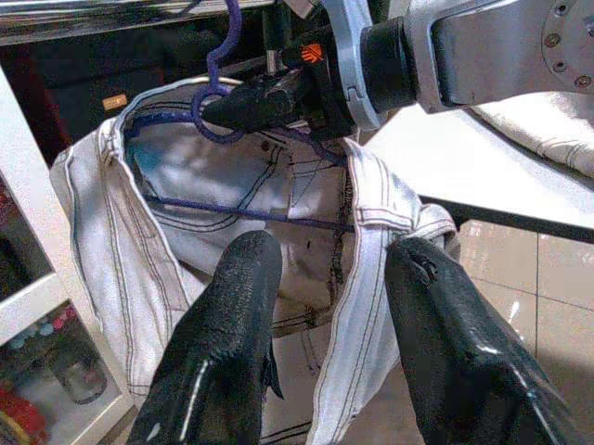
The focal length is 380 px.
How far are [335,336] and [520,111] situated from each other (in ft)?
1.662

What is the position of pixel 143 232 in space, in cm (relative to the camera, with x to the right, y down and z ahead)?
(-11.3, 0.6, 27.2)

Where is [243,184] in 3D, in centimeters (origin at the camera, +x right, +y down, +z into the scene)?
(-4.7, -3.2, 31.2)

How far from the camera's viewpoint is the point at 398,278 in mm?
90

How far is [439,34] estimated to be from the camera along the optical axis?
182 millimetres

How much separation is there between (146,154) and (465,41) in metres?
0.243

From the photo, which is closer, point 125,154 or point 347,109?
point 347,109

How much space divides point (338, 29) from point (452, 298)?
0.545 feet

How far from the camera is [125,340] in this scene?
297 mm

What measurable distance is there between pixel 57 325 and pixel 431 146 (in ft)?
2.391

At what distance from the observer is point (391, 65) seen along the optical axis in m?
0.197

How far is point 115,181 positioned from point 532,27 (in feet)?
0.873

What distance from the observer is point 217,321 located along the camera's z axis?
0.064 m

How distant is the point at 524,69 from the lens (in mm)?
175

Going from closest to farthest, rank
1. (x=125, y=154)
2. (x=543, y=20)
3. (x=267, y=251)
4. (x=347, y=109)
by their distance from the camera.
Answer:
(x=267, y=251) → (x=543, y=20) → (x=347, y=109) → (x=125, y=154)

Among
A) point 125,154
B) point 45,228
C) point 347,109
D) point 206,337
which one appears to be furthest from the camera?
point 45,228

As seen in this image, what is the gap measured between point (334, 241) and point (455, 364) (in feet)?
0.806

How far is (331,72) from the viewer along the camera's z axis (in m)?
0.203

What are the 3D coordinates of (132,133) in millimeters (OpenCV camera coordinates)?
(-129, -69, 289)

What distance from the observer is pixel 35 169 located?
583 mm

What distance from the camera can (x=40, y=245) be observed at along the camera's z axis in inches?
24.32

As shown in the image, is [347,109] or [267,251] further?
[347,109]

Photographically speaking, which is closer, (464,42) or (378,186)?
(464,42)
